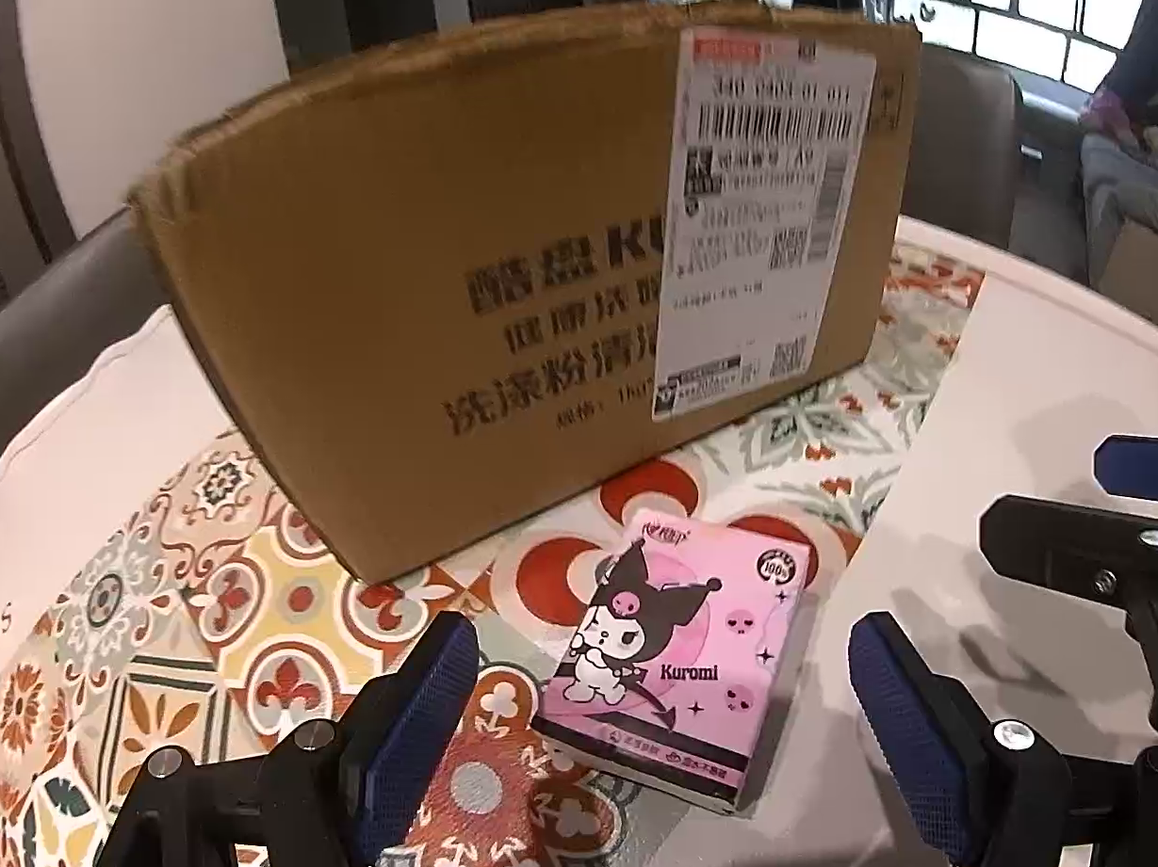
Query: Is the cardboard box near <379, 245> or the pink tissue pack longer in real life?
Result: The cardboard box.
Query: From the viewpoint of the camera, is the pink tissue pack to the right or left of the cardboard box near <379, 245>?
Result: Right.
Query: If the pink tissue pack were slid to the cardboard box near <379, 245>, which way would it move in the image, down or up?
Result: Up.
